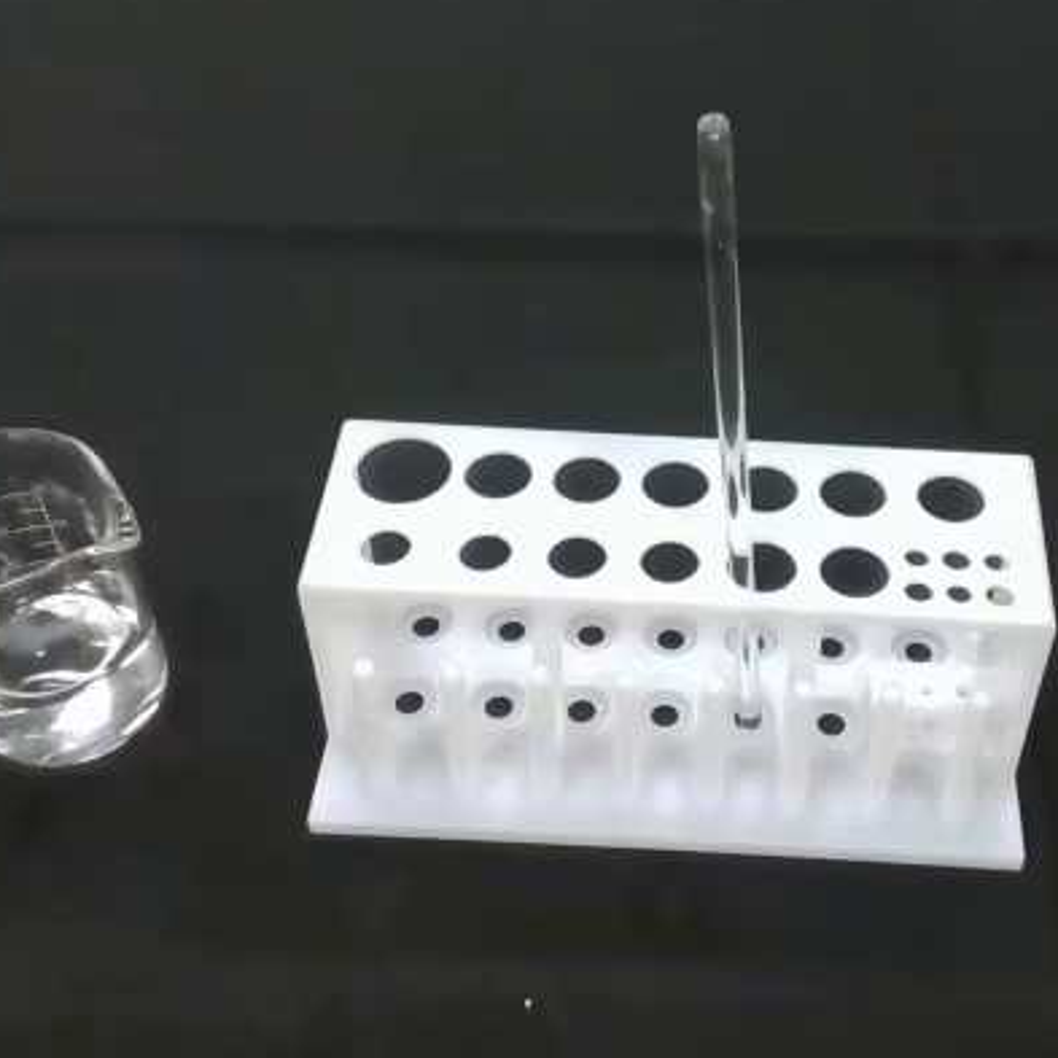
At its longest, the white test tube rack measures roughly 226 millimeters.
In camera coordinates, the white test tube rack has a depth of 519 millimeters.
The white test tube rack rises 90 millimeters from the tabletop.
